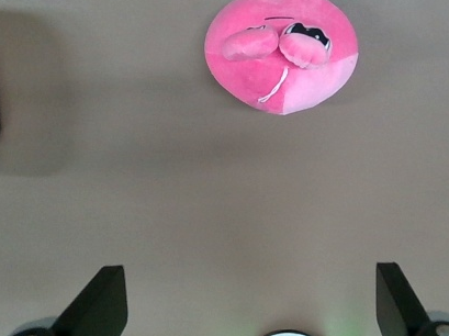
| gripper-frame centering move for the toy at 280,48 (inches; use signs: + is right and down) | [0.6, -3.8] |
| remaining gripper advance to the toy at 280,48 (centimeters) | 29.6 |
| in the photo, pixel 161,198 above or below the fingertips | above |
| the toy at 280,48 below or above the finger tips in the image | above |
